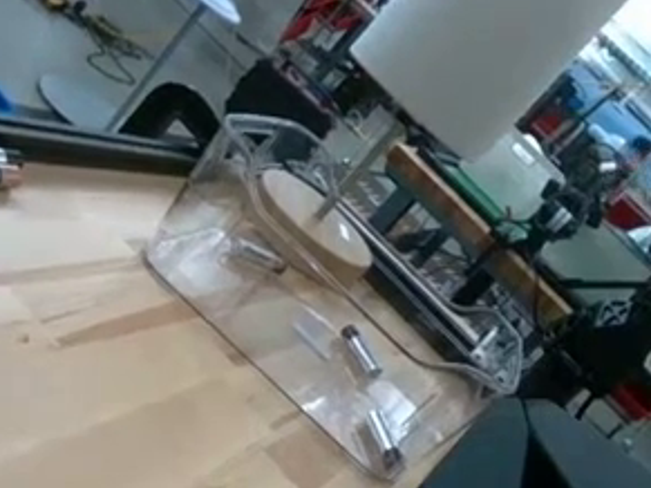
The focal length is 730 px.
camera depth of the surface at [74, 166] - 540mm
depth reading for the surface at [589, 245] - 1977mm
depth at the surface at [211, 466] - 377mm
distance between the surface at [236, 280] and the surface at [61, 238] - 142mm
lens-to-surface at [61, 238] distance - 457mm
